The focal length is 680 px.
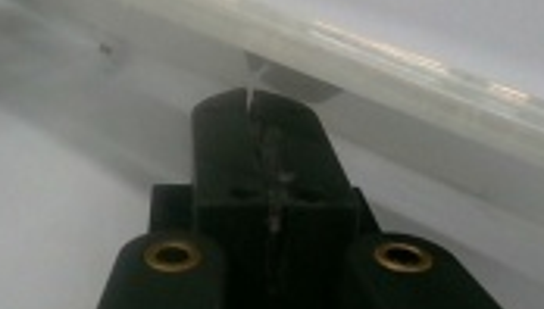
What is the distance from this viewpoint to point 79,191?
1.042ft

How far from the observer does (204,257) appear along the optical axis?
7.3 centimetres

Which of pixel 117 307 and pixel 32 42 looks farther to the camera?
pixel 32 42

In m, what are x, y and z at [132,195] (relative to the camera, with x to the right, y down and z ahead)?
(-0.065, 0.019, 0.314)

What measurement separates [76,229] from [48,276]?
0.085 ft

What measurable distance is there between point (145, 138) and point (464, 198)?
152mm

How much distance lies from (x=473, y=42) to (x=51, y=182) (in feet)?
0.759

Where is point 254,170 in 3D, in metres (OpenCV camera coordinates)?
(-0.002, 0.002, 0.088)

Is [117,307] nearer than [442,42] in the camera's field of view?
Yes

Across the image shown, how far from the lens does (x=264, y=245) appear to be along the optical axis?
0.081 m

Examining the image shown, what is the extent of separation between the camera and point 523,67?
14.11 inches

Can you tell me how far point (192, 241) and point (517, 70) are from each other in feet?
1.034

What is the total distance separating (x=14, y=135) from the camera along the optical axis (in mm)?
348

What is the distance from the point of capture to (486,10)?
393 mm

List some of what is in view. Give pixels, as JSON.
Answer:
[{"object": "plate", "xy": [395, 63]}]

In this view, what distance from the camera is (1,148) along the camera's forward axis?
0.343m

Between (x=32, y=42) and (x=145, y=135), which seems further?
(x=32, y=42)

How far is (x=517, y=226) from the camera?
293 millimetres
